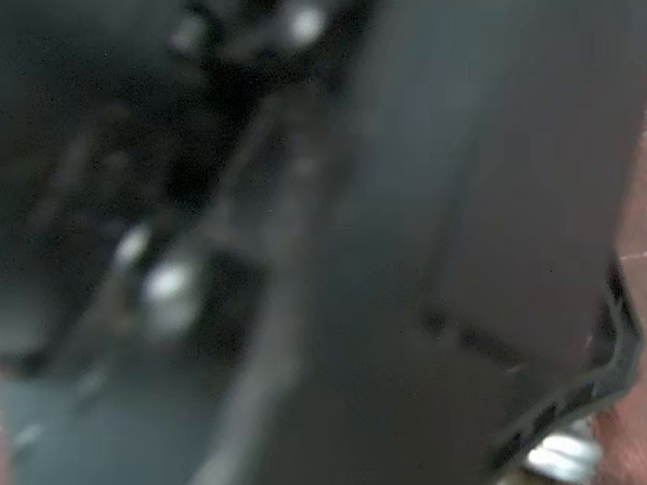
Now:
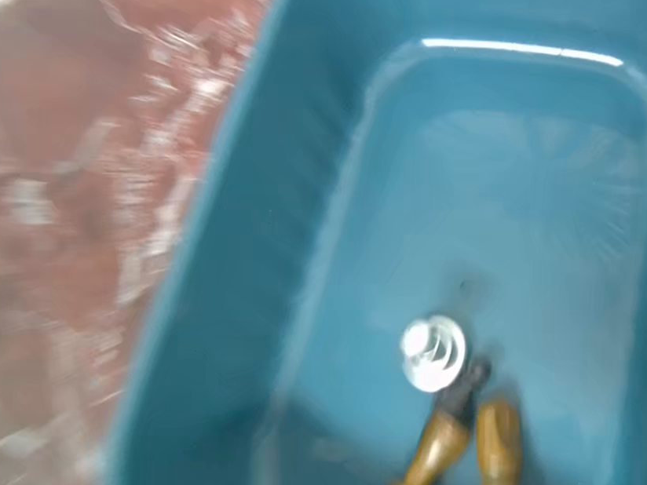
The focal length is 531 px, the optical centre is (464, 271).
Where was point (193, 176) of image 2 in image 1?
out of view
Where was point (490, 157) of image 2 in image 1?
out of view
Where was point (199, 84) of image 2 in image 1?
out of view
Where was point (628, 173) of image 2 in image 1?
out of view
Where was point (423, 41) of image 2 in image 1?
out of view
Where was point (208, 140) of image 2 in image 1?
out of view
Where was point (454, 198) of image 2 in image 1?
out of view
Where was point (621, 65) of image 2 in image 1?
out of view
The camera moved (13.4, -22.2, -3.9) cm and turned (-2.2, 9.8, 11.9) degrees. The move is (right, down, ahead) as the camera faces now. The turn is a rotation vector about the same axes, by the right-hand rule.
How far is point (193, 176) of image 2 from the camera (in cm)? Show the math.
Same point in image 1: out of view, so can't triangulate
Estimated depth ≈ 26.3 cm
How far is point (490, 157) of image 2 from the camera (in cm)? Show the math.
Same point in image 1: out of view, so can't triangulate
Estimated depth ≈ 23.3 cm
